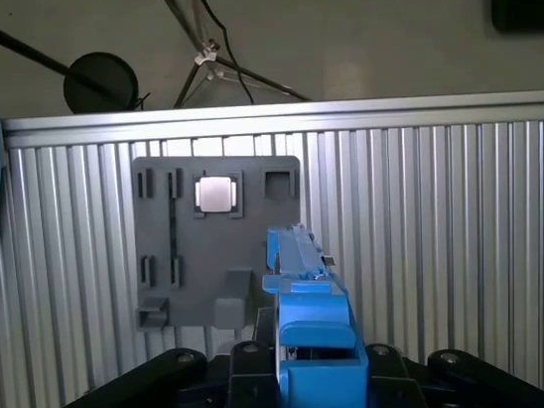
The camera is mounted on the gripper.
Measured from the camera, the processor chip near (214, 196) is 47.0 centimetres away.
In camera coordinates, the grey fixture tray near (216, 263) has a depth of 48.9 centimetres.
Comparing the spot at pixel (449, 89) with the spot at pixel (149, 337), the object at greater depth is the spot at pixel (449, 89).
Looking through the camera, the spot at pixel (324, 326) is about 10.6 centimetres away.
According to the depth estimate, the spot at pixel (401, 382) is 9.4 centimetres from the camera.
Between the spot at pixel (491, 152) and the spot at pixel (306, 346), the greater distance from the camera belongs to the spot at pixel (491, 152).
